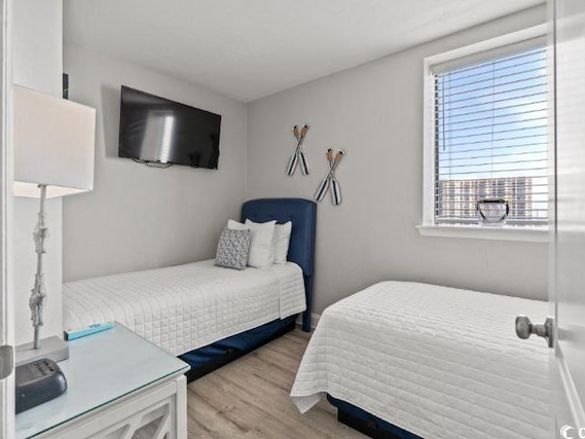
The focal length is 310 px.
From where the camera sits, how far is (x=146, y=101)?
105 inches

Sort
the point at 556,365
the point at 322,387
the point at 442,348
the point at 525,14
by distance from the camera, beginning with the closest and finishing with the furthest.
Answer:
1. the point at 556,365
2. the point at 442,348
3. the point at 322,387
4. the point at 525,14

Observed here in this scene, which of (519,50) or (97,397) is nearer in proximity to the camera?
(97,397)

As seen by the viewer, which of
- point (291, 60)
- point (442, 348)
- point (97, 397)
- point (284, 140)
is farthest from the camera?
point (284, 140)

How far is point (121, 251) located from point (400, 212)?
2430mm

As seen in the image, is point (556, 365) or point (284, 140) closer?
point (556, 365)

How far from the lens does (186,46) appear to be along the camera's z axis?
2466mm

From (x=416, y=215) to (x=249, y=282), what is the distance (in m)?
1.45

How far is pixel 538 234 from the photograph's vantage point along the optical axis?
1.94 m

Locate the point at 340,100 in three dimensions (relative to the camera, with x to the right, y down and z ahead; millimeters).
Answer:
(454, -1125, 2887)

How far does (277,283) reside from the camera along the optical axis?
2659mm

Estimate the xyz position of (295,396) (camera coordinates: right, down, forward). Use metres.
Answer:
(0.02, 0.95, 1.64)

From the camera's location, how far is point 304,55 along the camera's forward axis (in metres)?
2.59

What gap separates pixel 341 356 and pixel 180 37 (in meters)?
2.49

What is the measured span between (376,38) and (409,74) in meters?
0.40

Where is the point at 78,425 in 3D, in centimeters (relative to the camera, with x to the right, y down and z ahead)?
(-57, 55, 82)

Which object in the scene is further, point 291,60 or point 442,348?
point 291,60

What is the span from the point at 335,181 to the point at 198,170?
4.83ft

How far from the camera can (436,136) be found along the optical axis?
2489 millimetres

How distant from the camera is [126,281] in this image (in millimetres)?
2300

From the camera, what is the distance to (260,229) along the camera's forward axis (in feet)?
9.64

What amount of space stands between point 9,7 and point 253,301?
2.20m

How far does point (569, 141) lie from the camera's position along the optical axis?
57cm
